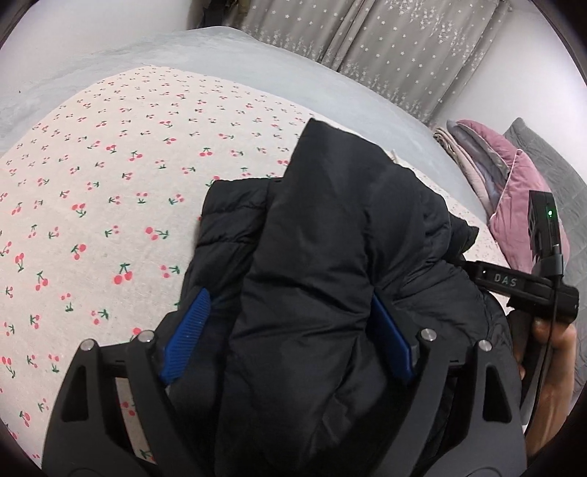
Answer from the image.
Work out how far the point at [401, 80] is from the camera's viewpoint. Use cm. Roughly is fine.
About 167 centimetres
Is the cherry sheet at [110, 205] or the point at [350, 121] the nearer one?
The cherry sheet at [110, 205]
Please determine how far apart the point at [477, 220] and the point at [225, 274] are. Use cm. Roughly is fine.
About 75 centimetres
